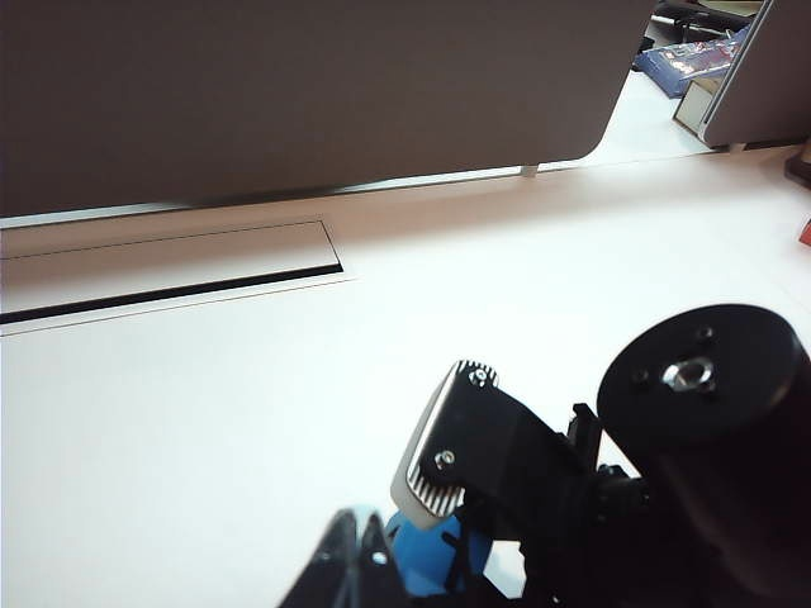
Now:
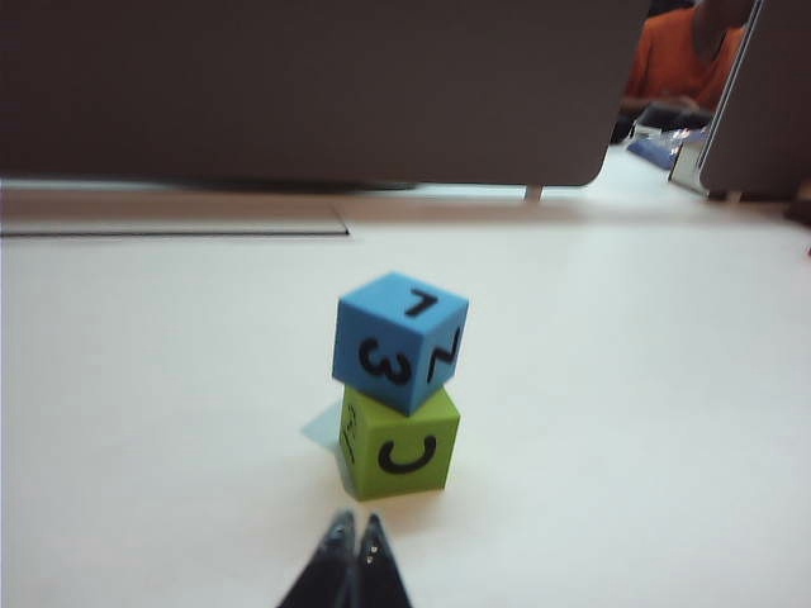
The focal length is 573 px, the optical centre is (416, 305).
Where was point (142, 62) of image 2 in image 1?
[105, 103]
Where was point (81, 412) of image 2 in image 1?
[123, 573]
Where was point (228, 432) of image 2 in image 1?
[252, 584]
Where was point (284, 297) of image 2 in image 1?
[285, 381]
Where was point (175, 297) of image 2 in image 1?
[182, 395]
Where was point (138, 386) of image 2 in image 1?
[166, 533]
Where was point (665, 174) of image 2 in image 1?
[671, 107]
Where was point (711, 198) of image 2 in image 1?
[713, 150]
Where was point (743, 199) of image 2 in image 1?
[746, 148]
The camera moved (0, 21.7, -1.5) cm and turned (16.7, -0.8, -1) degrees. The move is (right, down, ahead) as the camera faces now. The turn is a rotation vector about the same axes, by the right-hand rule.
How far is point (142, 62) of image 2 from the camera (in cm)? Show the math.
Match in image 1: (105, 103)
Lens distortion: small
Corrected for the turn = (105, 103) rotated by (-16.7, 0.8, 1) degrees = (134, 274)
Parallax in y = 274 - 62 = 212 px
Pixels from centre = 274 - 305 = -31 px
Depth = (focal length × move down - pixels from centre × move ahead) / parallax = (573 × 21.7 - (-31) × (-1.5)) / 212 = (12434.1 - 46.5) / 212 = 12387.6 / 212 = 58.4 cm
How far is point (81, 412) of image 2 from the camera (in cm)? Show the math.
Match in image 1: (123, 573)
Lens distortion: small
Corrected for the turn = (123, 573) rotated by (-16.7, 0.8, 1) degrees = (65, 806)
Parallax in y = 806 - 412 = 394 px
Pixels from centre = 806 - 305 = 501 px
Depth = (focal length × move down - pixels from centre × move ahead) / parallax = (573 × 21.7 - 501 × (-1.5)) / 394 = (12434.1 - (-751.5)) / 394 = 13185.6 / 394 = 33.5 cm
